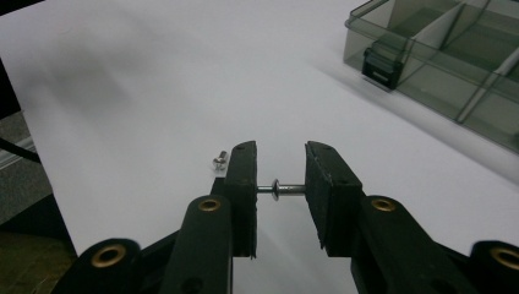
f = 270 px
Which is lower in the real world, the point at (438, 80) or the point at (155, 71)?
the point at (155, 71)

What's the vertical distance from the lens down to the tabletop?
~141 millimetres

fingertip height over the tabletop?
~47 millimetres

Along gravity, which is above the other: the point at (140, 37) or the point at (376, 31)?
the point at (376, 31)

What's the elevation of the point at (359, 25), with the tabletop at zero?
~39 millimetres

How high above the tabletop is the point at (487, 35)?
~27 millimetres

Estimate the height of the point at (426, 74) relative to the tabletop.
~26 millimetres

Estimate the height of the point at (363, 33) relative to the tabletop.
~35 millimetres

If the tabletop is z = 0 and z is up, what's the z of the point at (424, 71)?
~27 millimetres

